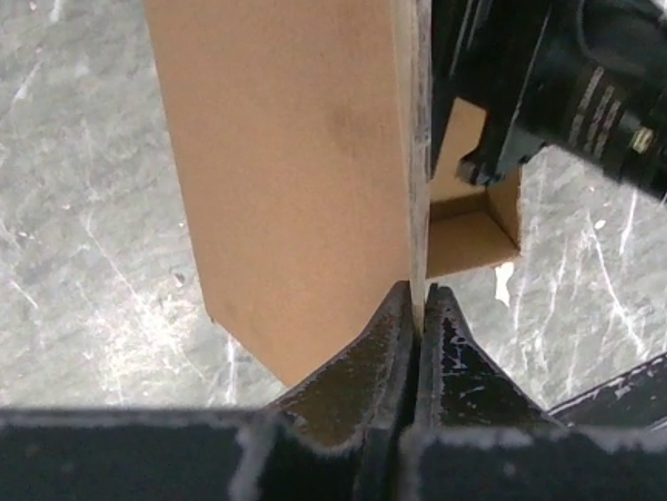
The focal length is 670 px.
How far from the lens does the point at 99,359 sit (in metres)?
0.427

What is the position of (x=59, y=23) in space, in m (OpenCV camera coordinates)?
(-0.137, -0.116, 0.363)

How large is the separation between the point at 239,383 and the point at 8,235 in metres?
0.157

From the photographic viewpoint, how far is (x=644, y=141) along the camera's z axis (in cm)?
19.6

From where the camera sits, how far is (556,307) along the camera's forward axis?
476mm

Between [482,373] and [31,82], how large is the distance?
0.345 meters

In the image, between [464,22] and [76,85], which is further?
[76,85]

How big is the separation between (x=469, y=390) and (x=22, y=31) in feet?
1.150

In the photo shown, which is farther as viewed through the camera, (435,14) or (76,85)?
(76,85)

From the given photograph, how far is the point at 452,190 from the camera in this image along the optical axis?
408 millimetres

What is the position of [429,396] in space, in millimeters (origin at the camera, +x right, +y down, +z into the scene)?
(12, 19, 84)

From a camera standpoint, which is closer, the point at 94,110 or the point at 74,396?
the point at 94,110

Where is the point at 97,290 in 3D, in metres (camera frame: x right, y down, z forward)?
(-0.132, 0.022, 0.413)

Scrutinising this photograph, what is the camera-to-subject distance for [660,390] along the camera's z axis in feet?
1.704

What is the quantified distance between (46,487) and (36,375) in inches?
16.60

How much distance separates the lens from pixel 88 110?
0.379 meters

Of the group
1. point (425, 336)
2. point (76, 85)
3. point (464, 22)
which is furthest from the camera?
point (76, 85)

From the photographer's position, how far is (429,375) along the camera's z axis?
91 mm

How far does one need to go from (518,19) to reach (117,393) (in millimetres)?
341

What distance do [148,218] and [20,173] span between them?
0.067m

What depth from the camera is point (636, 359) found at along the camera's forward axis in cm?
50.6

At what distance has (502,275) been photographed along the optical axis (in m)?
0.458

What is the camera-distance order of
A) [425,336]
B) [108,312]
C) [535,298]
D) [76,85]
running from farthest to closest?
[535,298]
[108,312]
[76,85]
[425,336]
